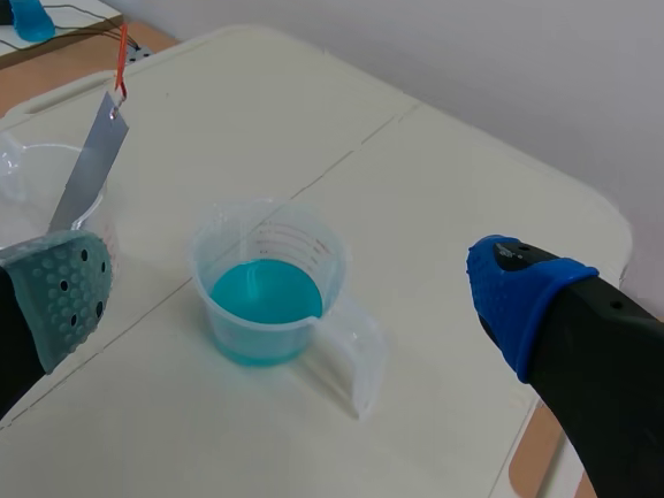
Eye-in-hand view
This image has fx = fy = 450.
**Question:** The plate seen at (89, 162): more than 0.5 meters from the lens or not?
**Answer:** no

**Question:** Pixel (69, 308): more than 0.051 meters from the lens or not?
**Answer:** yes

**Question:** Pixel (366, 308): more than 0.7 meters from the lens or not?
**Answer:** no

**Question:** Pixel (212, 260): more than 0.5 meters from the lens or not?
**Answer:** no

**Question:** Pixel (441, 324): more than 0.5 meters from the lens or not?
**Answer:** no

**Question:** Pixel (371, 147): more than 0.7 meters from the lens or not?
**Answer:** no

